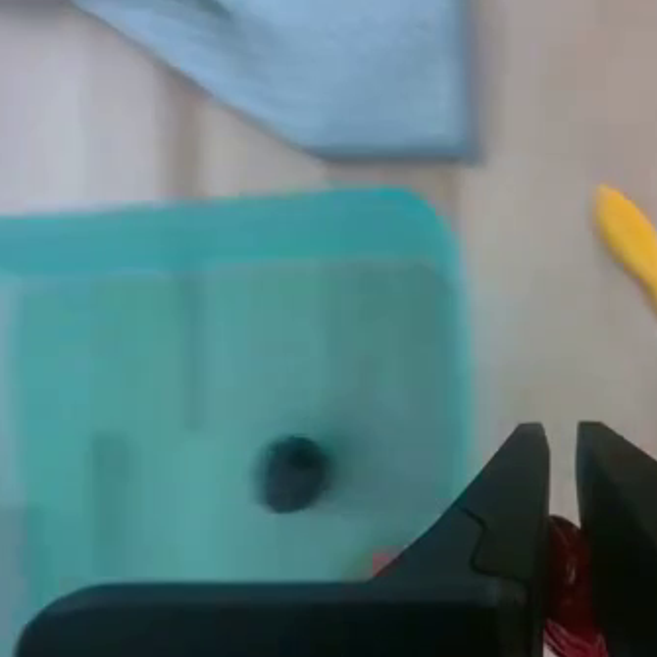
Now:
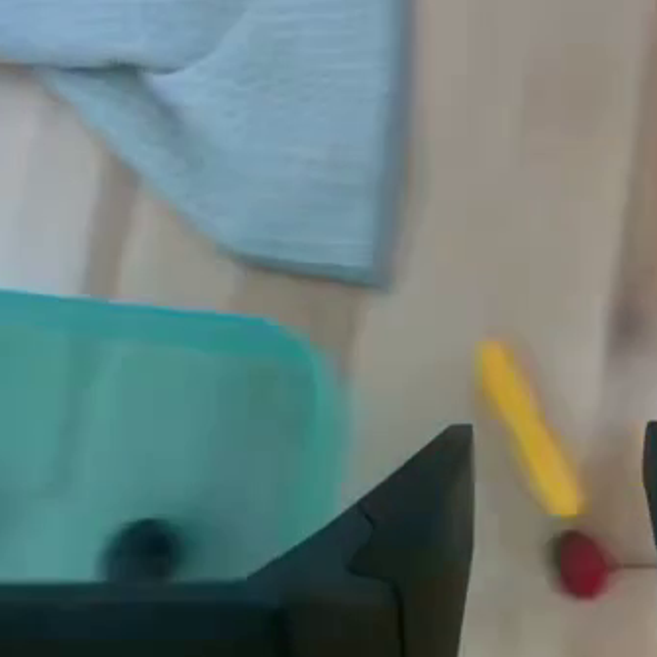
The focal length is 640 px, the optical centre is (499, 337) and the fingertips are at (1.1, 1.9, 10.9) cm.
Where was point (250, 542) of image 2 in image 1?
[392, 445]
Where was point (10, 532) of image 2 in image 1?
[157, 474]
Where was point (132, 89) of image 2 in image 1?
out of view
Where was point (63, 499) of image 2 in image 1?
[200, 432]
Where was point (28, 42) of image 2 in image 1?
out of view
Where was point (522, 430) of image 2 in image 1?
[654, 276]
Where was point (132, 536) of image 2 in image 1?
[276, 457]
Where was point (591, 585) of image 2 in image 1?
out of view
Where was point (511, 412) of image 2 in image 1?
[640, 259]
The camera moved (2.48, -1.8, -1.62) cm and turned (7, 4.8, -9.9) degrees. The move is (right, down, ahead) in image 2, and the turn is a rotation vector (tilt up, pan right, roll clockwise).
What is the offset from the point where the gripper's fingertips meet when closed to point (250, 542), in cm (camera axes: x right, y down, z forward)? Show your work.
In image 1: (392, 445)
Lens distortion: small
Corrected for the turn = (392, 445) rotated by (-7, -4.8, 9.9) degrees = (308, 504)
Disparity in x = 308 − 250 = 58 px
Pixels from centre = 308 − 499 = -191 px
Depth = (focal length × move right − pixels from centre × move ahead) ÷ disparity = (640 × 2.48 − (-191) × (-1.62)) ÷ 58 = (1587.2 − 309.42) ÷ 58 = 1277.78 ÷ 58 = 22.0 cm
Right of the camera = (x − centre x) × depth ÷ focal length = (250 − 499) × 22.0 ÷ 640 = -8.6 cm
Down from the camera = (y − centre y) × depth ÷ focal length = (542 − 337) × 22.0 ÷ 640 = 7.0 cm
Offset = (right, down, depth) − fingertips = (-8.6, 7.0, 22.0) − (1.1, 1.9, 10.9) = (-9.7, 5.1, 11.1) cm
Is that point where the fingertips would close? no
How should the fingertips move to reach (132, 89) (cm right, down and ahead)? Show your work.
In image 1: out of view, so can't triangulate
Depth by eye ≈ 22.8 cm
Right of the camera ≈ -13.2 cm
Down from the camera ≈ -9.0 cm
Offset = (right, down, depth) − fingertips = (-13.2, -9.0, 22.8) − (1.1, 1.9, 10.9) = (-14.3, -10.9, 11.9) cm
Is that point where the fingertips would close? no
